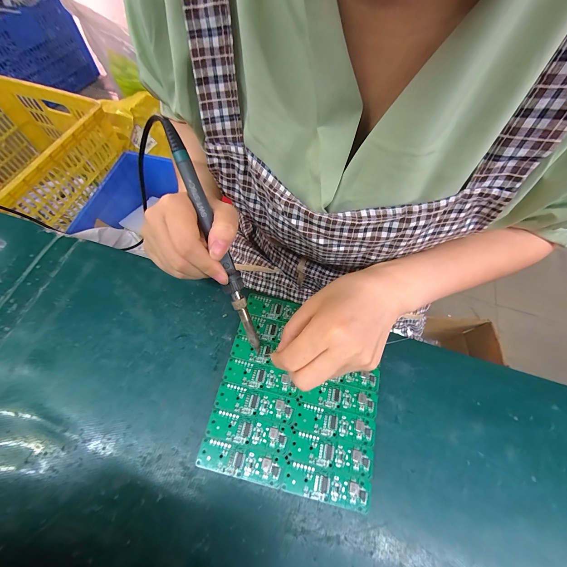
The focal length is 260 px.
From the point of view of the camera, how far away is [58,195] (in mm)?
1002

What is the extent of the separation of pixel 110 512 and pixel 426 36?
0.378m

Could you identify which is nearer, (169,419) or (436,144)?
(436,144)

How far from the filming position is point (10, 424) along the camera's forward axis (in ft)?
0.700

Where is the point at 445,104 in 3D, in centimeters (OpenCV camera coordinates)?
(8.7, -9.6, 13.9)

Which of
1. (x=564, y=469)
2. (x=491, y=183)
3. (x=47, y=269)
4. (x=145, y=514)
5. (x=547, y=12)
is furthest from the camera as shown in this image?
(x=47, y=269)

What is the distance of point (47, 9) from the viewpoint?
127.8 centimetres

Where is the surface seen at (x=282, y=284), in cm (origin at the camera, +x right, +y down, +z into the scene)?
(-0.2, 0.1, 36.1)

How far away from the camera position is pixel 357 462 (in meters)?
0.206

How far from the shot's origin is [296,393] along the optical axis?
0.227 metres

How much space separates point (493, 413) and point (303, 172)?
0.276m

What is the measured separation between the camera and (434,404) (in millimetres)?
239

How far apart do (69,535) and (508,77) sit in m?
0.396

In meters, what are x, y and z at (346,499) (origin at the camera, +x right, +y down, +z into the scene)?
(0.048, 0.165, 0.196)

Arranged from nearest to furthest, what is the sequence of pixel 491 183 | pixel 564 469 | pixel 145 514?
pixel 491 183 → pixel 145 514 → pixel 564 469

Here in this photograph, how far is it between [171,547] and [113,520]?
0.157 ft

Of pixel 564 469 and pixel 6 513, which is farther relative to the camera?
pixel 564 469

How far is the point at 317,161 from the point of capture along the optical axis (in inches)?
7.42

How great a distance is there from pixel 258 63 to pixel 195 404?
26.5cm

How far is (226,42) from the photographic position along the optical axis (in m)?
0.167

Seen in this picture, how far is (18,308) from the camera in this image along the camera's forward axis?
25.2 centimetres

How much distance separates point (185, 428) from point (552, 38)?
1.079 ft

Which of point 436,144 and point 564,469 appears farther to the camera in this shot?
point 564,469
